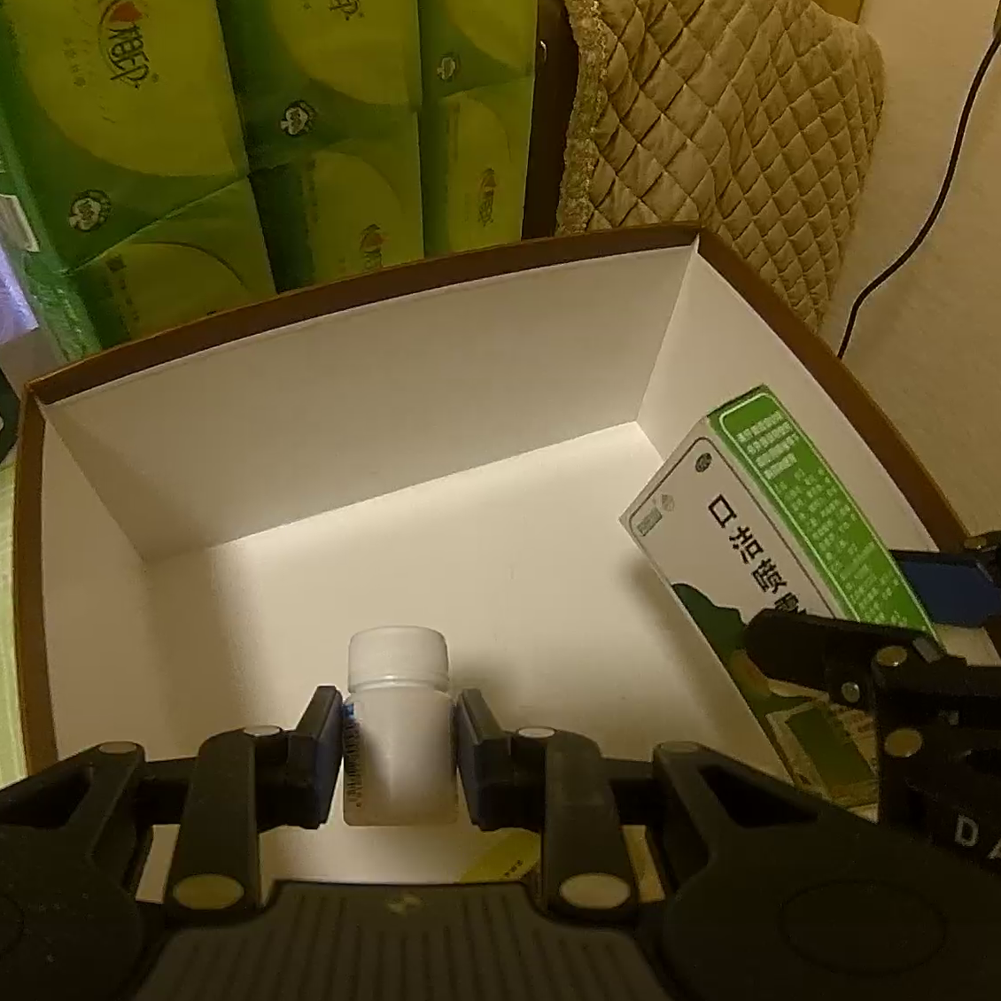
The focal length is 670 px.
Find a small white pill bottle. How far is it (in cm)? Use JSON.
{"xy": [399, 722], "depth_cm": 13.3}
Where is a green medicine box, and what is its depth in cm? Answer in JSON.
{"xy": [766, 531], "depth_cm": 14.4}
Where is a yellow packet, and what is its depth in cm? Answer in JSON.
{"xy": [500, 859], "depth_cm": 20.4}
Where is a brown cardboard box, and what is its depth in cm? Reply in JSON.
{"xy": [332, 443], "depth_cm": 22.8}
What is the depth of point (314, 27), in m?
0.164
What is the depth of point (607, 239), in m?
0.199
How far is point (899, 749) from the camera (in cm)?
8.8
